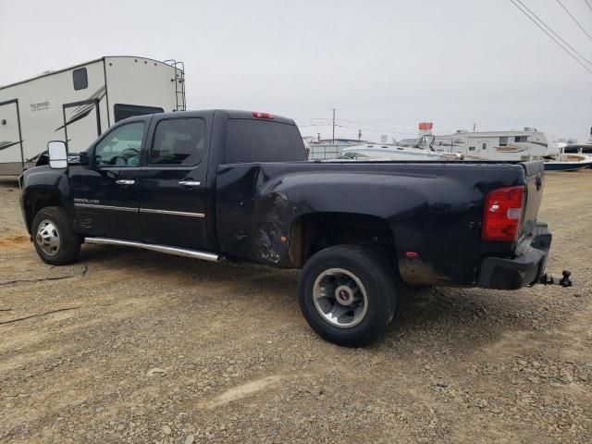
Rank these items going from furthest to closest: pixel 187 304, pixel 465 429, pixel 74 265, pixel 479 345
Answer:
1. pixel 74 265
2. pixel 187 304
3. pixel 479 345
4. pixel 465 429

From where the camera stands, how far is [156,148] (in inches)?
182

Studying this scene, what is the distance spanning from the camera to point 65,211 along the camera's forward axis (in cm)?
543

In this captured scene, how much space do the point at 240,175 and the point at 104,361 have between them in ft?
5.94

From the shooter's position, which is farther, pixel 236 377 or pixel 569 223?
pixel 569 223

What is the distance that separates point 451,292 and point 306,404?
2557 mm

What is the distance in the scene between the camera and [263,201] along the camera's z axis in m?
3.72

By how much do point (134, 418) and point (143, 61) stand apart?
401 inches

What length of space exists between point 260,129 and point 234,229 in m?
1.24

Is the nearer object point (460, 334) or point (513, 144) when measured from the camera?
point (460, 334)

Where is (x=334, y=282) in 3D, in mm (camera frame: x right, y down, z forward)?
(301, 475, 3475)

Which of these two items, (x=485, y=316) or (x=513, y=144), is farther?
(x=513, y=144)

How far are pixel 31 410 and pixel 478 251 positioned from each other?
9.43 ft

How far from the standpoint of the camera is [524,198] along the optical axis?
283 centimetres

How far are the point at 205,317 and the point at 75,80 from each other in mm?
9468

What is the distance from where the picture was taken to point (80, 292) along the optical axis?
4574 millimetres

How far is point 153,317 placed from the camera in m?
3.91

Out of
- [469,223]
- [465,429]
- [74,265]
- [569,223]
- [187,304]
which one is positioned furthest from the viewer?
[569,223]

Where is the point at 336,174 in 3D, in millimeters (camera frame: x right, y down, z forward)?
(305, -362, 3363)

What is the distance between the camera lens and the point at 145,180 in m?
4.59

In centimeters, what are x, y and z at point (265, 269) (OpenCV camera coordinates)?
(-37, 59, 550)

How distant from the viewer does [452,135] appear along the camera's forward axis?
37000 millimetres

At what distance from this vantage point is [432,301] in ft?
14.4
